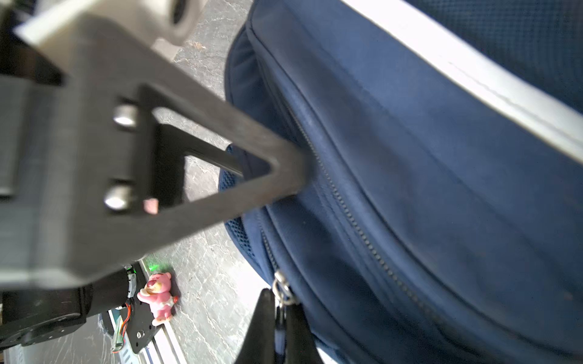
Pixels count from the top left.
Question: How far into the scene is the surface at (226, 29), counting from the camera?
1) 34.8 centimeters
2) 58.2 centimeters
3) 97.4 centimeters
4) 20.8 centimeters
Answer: 1

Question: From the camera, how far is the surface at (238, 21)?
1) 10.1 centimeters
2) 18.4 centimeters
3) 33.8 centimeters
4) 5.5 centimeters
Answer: 3

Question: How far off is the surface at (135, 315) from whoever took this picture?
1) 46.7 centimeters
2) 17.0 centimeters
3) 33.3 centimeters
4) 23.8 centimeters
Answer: 3

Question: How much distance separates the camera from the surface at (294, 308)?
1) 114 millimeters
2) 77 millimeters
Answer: 2

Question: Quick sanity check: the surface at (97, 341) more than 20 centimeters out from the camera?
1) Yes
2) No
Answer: 1

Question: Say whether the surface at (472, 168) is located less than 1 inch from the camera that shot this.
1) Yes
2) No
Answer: 2

